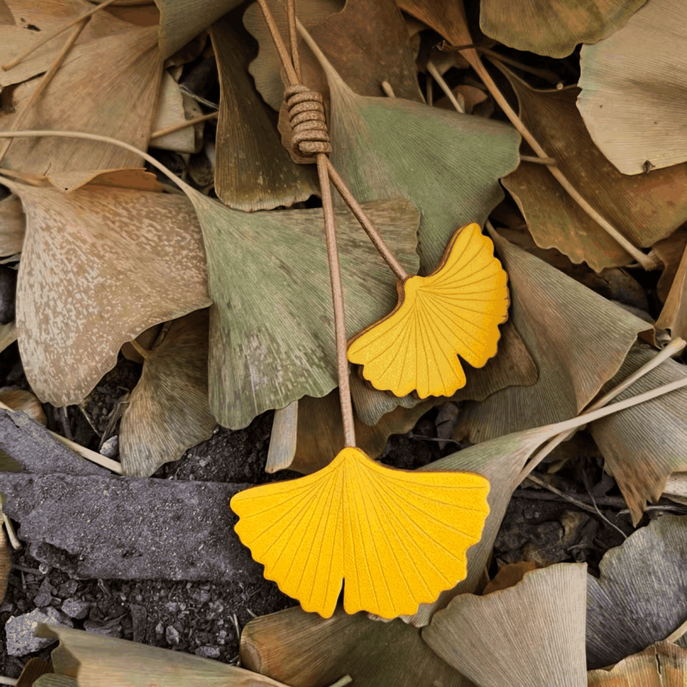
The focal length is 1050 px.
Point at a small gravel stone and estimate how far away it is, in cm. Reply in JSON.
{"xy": [27, 628], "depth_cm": 25.2}
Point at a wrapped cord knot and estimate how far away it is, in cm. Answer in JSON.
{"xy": [306, 121], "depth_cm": 24.1}
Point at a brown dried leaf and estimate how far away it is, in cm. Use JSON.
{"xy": [100, 280], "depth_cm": 24.3}
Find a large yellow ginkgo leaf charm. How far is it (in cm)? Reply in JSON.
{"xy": [365, 534], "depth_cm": 23.4}
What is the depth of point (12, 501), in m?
0.250
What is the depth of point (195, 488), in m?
0.256
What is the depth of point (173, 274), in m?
0.247
